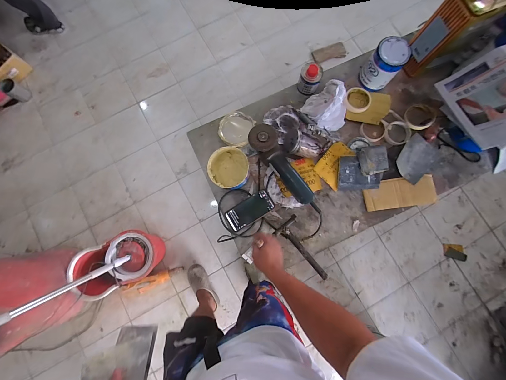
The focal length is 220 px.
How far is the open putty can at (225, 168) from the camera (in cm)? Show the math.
Opposite edges: (228, 146), (227, 189)
Physical span parallel to the image plane: about 14.3 cm
Apparent span = sqrt((228 - 227)^2 + (189 - 146)^2) = 43 px
Distance from the camera = focal length * physical span / apparent span = 220 * 14.3 / 43 = 73.2 cm
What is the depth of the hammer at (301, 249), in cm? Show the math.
Opposite edges: (274, 228), (327, 278)
Physical span parallel to the image plane: about 23.1 cm
Apparent span = sqrt((327 - 274)^2 + (278 - 228)^2) = 73 px
Distance from the camera = focal length * physical span / apparent span = 220 * 23.1 / 73 = 69.6 cm
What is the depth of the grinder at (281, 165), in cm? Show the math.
Opposite edges: (253, 126), (312, 200)
Physical span parallel to the image plane: about 30.3 cm
Apparent span = sqrt((312 - 253)^2 + (200 - 126)^2) = 95 px
Distance from the camera = focal length * physical span / apparent span = 220 * 30.3 / 95 = 70.2 cm
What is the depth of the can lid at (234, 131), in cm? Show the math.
Opposite edges: (241, 112), (228, 145)
Physical span parallel to the image plane: about 12.7 cm
Apparent span = sqrt((241 - 228)^2 + (145 - 112)^2) = 35 px
Distance from the camera = focal length * physical span / apparent span = 220 * 12.7 / 35 = 79.8 cm
